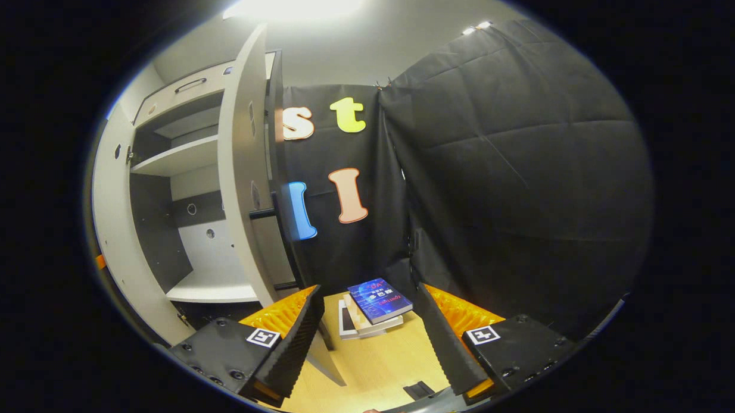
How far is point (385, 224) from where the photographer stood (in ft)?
3.567

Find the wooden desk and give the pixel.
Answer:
(380, 364)

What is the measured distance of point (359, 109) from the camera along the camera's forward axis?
1036 mm

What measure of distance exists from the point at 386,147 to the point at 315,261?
828 mm

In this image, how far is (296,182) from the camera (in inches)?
33.53

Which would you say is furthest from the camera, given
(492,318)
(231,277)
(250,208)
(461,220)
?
(461,220)

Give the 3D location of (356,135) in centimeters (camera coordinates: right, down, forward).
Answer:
(-6.4, -46.4, 102.8)

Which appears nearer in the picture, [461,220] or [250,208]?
[250,208]

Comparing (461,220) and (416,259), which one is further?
(416,259)

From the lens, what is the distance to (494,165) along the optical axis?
0.521 m

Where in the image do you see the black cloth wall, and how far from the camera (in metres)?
(511, 168), 0.464 metres

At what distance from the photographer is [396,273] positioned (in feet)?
3.564

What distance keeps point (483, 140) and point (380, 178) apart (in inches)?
25.45

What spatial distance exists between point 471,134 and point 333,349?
102.0cm

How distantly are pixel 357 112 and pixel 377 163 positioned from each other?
384mm

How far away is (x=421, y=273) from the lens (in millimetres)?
999

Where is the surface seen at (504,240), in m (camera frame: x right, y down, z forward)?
(0.482, 0.134, 0.541)

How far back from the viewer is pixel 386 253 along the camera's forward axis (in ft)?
3.577

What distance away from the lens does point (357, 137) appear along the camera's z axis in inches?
40.63
